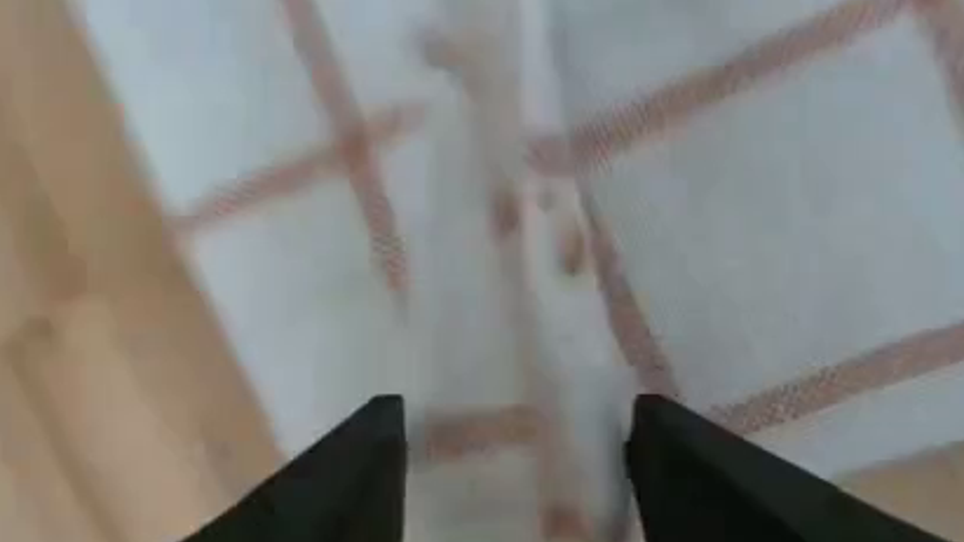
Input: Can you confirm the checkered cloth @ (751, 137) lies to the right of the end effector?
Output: yes
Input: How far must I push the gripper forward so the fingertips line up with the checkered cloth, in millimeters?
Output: 40 millimeters
